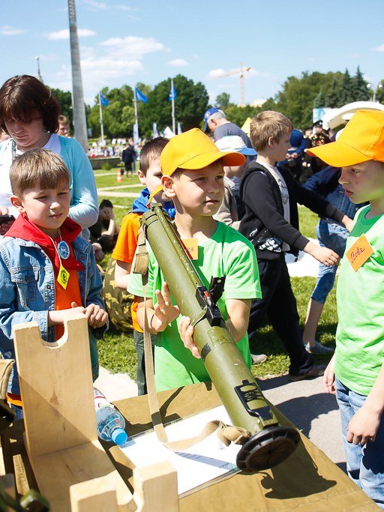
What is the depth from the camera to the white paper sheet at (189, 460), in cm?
168.0
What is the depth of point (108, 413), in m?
1.769
